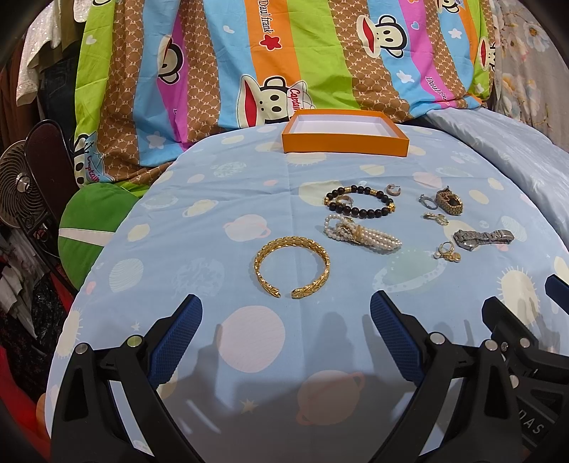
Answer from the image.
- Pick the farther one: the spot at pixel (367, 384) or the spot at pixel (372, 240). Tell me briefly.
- The spot at pixel (372, 240) lies farther out.
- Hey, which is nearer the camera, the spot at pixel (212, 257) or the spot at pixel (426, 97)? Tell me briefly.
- The spot at pixel (212, 257) is closer to the camera.
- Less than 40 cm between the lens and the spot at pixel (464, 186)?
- yes
